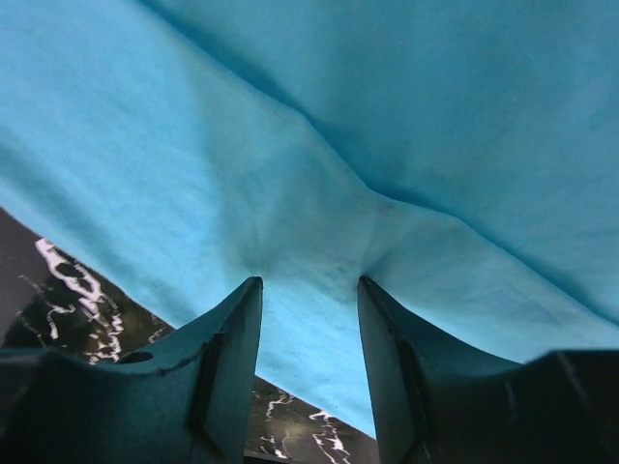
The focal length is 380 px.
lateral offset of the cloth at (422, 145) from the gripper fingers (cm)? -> right by 3.3 centimetres
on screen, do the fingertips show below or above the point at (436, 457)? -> above
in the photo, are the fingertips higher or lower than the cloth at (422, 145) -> lower
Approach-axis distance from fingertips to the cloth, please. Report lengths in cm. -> approx. 1.0 centimetres
